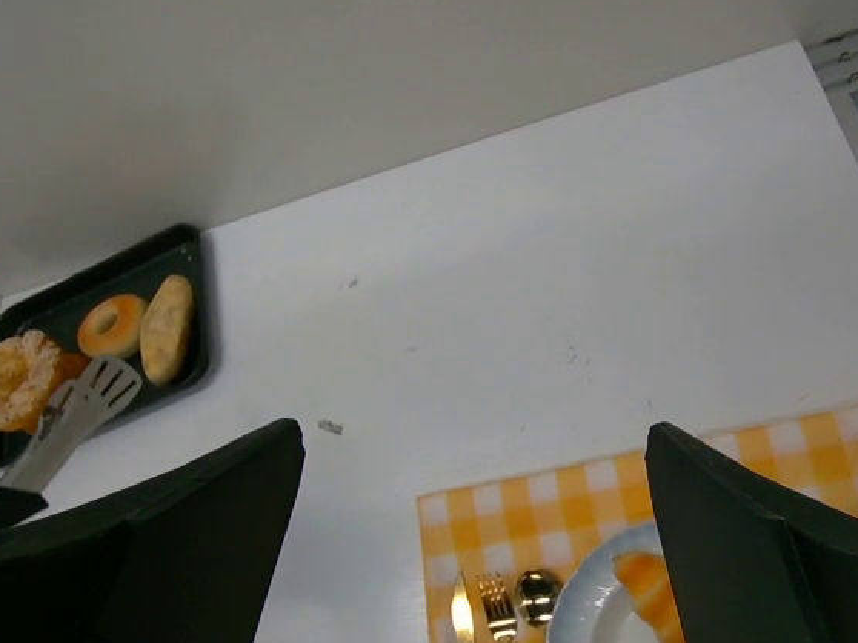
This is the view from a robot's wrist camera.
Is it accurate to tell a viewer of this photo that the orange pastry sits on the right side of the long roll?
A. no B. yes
A
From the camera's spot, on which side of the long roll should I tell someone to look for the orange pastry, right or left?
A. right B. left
B
